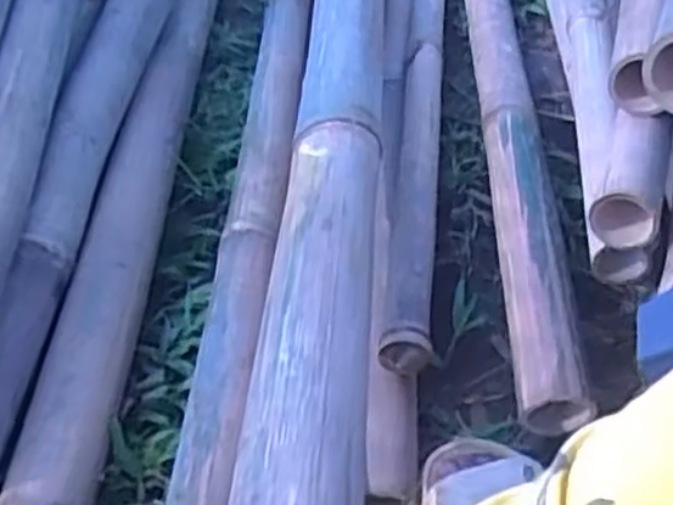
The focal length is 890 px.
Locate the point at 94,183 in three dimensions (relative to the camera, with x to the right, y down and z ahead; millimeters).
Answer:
(-245, -74, 962)

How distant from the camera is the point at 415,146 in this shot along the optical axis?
1.00 metres

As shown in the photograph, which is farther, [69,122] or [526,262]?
[69,122]

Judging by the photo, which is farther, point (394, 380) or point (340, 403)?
point (394, 380)

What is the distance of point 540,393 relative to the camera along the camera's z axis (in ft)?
2.43

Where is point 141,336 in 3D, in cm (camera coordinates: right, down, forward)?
(-18.9, 8.1, 93.6)

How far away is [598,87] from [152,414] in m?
0.52

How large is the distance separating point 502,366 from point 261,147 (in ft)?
1.25

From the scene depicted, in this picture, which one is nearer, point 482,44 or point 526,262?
point 526,262

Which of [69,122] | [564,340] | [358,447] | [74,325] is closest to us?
[358,447]

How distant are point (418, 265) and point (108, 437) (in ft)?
1.01

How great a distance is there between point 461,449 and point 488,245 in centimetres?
27.3

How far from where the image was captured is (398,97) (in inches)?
44.37

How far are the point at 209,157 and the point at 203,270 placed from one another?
7.09 inches

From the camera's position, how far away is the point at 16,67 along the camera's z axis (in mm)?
945

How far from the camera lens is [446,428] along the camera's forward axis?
2.792ft

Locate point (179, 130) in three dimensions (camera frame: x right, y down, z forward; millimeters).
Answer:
(-184, -147, 1095)

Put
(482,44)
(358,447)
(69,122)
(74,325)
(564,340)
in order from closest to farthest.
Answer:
(358,447) → (564,340) → (74,325) → (69,122) → (482,44)

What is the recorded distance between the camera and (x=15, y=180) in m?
0.86

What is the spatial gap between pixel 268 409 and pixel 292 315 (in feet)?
0.26

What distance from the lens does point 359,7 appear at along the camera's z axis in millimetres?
1054

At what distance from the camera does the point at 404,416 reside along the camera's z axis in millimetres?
802

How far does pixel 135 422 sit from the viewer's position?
855mm
